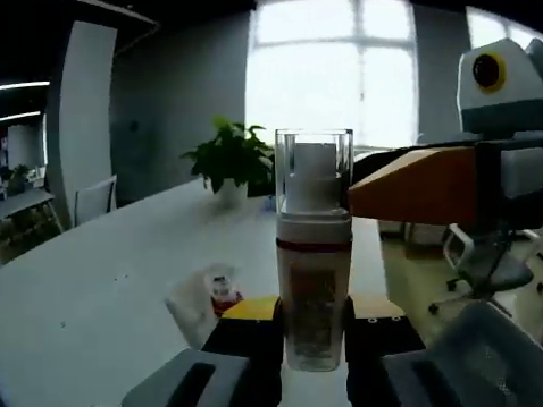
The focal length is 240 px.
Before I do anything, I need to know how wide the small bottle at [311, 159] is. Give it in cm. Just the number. 3
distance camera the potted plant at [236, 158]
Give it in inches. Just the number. 37
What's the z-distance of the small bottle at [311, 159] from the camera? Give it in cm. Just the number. 8
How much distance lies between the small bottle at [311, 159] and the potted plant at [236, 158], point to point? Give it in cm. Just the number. 91
